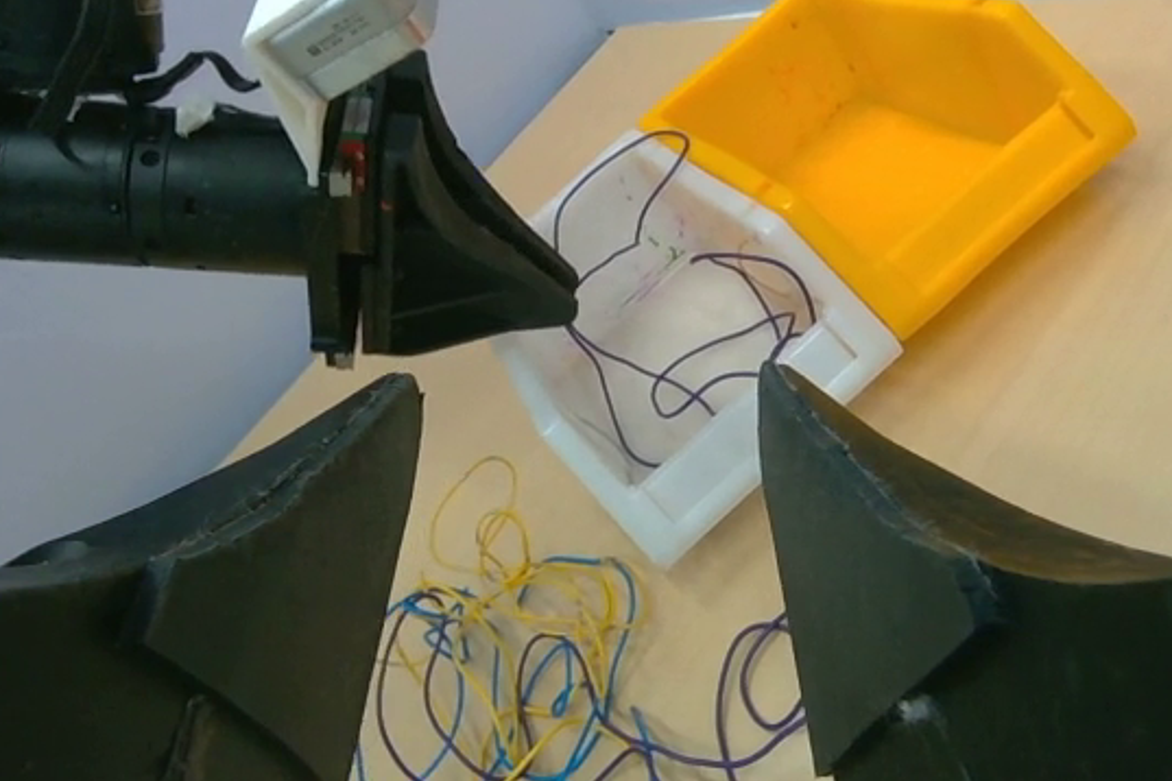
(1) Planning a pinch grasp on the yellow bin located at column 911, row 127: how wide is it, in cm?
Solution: 12.3
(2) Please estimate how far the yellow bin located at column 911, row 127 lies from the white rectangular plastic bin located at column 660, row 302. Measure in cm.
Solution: 15.5
